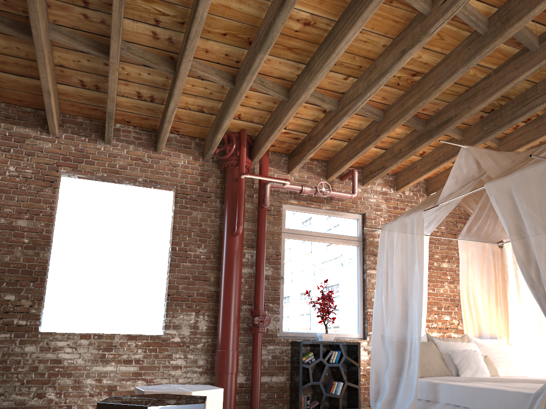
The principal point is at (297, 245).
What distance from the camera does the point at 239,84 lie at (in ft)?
15.0

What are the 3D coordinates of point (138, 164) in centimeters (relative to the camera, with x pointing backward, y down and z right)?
(-569, -98, -191)

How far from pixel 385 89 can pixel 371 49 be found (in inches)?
27.1

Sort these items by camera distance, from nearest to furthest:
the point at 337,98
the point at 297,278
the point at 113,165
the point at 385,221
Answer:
the point at 337,98
the point at 113,165
the point at 297,278
the point at 385,221

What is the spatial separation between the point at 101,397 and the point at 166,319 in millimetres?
1060

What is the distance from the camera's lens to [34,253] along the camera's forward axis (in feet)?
16.7

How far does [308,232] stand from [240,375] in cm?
209

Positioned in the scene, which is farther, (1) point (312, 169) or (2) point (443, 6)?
(1) point (312, 169)

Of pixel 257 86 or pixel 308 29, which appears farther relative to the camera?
pixel 257 86

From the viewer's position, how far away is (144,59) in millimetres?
4343

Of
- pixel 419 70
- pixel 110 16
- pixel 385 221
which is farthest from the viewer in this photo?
pixel 385 221

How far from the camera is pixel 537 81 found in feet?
16.0

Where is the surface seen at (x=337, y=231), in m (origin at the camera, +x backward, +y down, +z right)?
(-6.69, -0.19, 0.58)

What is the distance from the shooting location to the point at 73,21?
13.1 ft

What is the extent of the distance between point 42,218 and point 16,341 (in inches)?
52.4

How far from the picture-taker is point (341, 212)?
267 inches

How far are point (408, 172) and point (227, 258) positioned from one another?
119 inches

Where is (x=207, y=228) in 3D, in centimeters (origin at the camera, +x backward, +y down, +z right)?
(-587, -21, -112)

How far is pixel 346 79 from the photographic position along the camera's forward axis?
15.8ft

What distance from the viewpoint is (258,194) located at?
6.00 metres

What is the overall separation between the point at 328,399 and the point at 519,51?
4469mm

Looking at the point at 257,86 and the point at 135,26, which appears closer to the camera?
the point at 135,26

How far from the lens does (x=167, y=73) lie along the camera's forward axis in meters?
4.72
